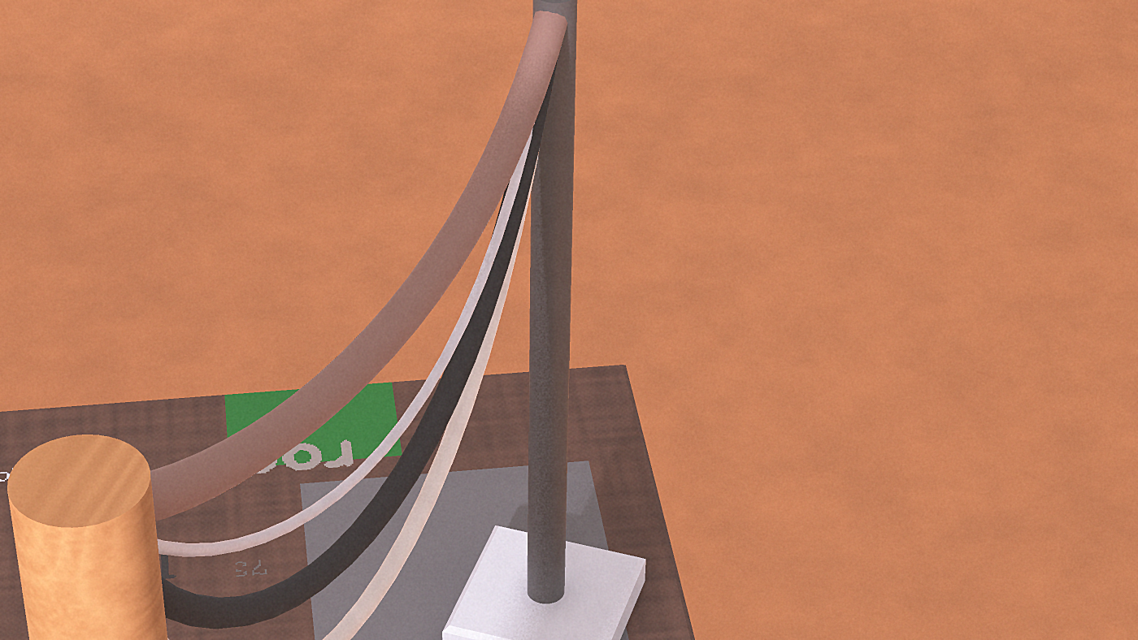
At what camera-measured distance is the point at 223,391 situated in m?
2.053

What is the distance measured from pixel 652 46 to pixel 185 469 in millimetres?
1899

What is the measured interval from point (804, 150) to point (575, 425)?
1292 mm

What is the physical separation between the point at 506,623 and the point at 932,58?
5.160 ft

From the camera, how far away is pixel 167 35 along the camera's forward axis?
8.056 ft

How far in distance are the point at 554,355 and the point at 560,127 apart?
9.0 centimetres

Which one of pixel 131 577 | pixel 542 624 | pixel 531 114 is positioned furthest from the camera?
pixel 542 624

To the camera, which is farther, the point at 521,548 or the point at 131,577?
the point at 521,548

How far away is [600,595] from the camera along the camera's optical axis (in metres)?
0.964

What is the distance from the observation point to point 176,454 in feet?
3.426

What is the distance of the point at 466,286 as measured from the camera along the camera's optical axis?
7.095ft

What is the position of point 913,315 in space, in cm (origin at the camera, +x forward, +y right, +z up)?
(214.2, 27.4, 0.4)

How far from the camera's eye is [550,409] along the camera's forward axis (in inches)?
35.64

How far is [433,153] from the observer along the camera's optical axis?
2.312 metres

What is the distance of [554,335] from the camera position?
886 millimetres

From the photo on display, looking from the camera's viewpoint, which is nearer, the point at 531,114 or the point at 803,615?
the point at 531,114

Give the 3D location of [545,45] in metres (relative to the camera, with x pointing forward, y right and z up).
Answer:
(0.807, -0.007, 0.082)

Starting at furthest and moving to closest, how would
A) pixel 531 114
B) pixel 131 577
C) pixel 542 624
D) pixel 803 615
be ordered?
pixel 803 615, pixel 542 624, pixel 531 114, pixel 131 577

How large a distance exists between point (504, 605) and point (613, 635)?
4.1 cm

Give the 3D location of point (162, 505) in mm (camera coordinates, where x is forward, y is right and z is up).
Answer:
(565, -85, -39)

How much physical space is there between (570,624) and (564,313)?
0.130 m

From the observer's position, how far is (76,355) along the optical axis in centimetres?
208.4
